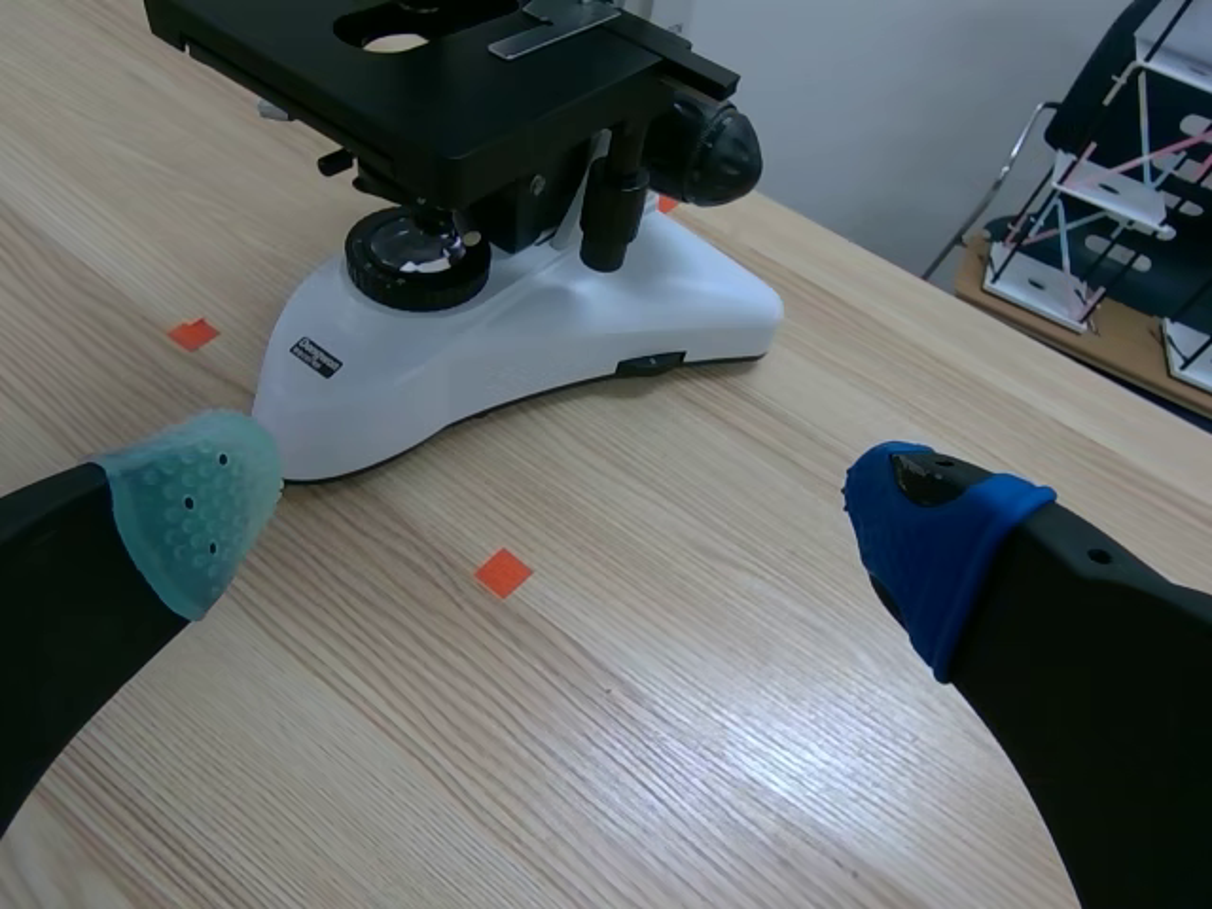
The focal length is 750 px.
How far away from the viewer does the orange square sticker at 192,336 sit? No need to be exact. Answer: 39cm
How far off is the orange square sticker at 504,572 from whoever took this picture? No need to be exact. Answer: 34cm
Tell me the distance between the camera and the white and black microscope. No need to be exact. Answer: 37cm
